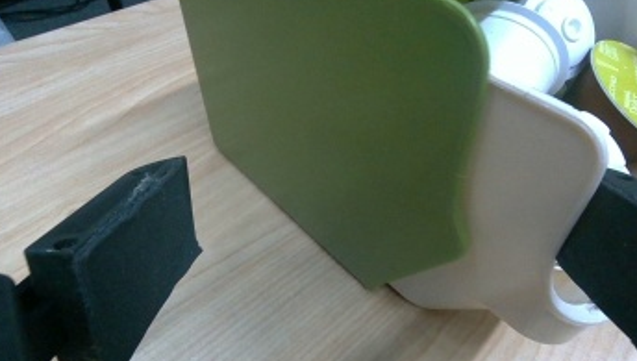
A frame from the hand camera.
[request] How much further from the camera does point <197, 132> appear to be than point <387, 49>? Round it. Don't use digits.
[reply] Fifteen centimetres
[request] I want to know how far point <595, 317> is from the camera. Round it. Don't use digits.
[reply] Ten centimetres
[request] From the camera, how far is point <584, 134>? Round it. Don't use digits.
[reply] Seven centimetres
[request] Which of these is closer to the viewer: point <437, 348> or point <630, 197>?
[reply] Point <630, 197>
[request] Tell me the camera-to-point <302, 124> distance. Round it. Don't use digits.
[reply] Fourteen centimetres
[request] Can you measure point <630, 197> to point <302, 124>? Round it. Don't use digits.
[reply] Ten centimetres
